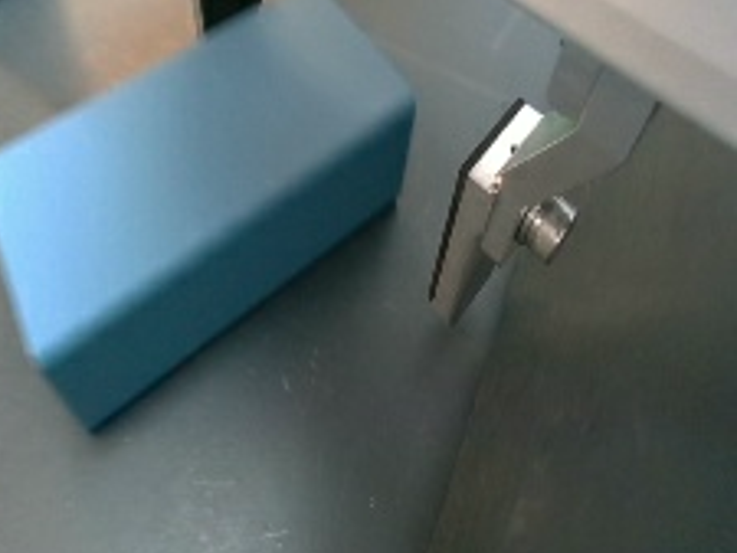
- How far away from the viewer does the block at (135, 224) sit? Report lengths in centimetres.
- 11.4 centimetres
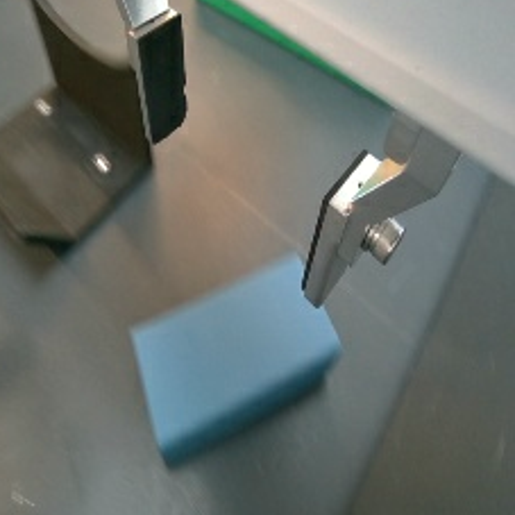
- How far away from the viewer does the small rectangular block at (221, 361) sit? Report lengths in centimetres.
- 17.9 centimetres
